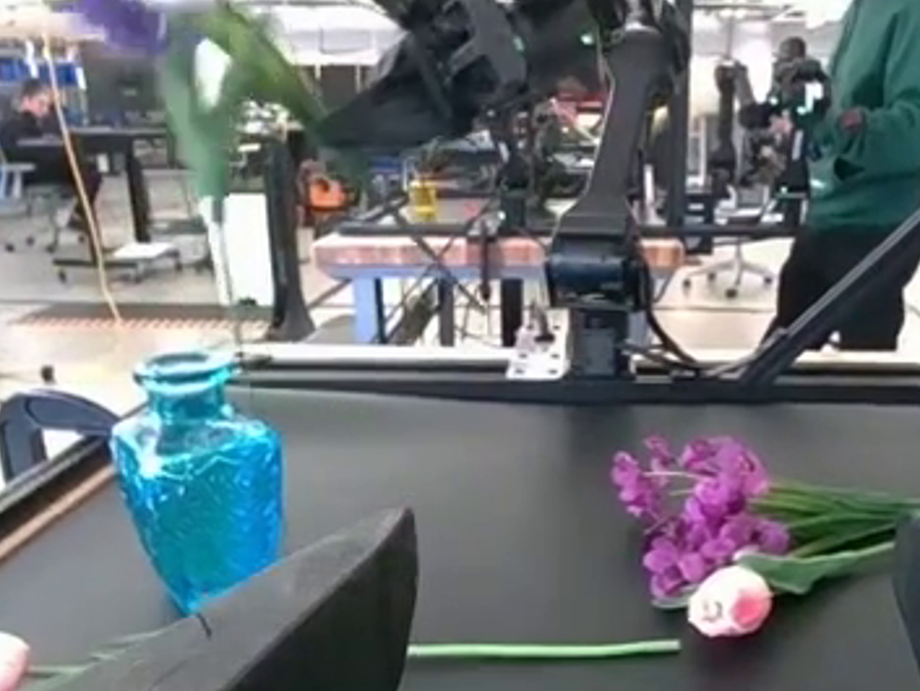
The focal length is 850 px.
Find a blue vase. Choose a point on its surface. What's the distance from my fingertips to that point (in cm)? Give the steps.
Where the fingertips would meet: pixel (667, 554), depth ~ 11.0 cm
Blue vase: pixel (199, 455), depth ~ 40.6 cm
Forward = object depth - fingertip depth = 40.6 - 11.0 = 29.6 cm
Right of the fingertips ~ -19.8 cm
Down from the fingertips ~ 0.4 cm
Straight-line distance = sqrt(forward**2 + right**2 + down**2) = sqrt(29.6**2 + (-19.8)**2 + 0.4**2) = 35.6 cm
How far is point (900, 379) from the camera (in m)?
0.777
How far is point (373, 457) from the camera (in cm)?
62.0
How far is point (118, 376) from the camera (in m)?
3.423
